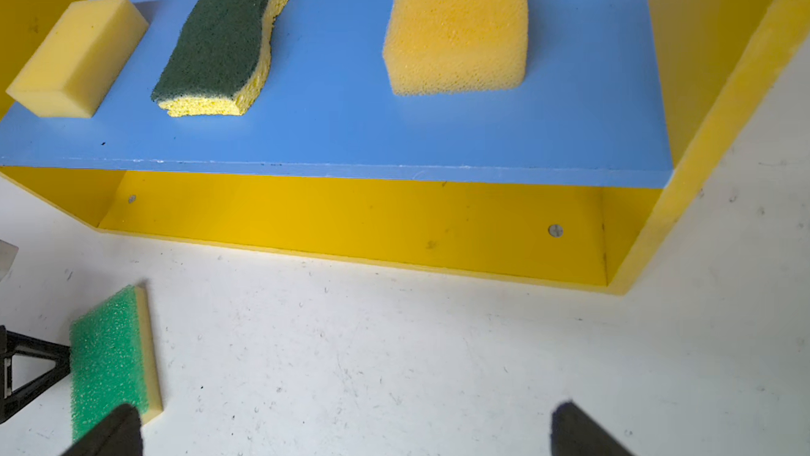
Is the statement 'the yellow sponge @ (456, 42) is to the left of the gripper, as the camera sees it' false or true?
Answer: false
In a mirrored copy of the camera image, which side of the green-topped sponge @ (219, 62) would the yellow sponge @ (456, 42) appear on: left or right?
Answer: left
